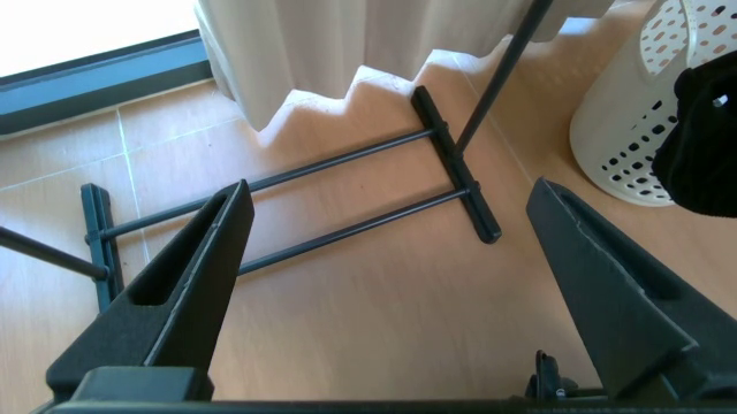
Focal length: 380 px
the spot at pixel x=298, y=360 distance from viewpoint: 0.71 m
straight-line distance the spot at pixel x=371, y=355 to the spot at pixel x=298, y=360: 0.14 m
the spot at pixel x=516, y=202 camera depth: 0.86 m
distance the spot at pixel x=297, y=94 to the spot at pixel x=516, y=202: 0.58 m
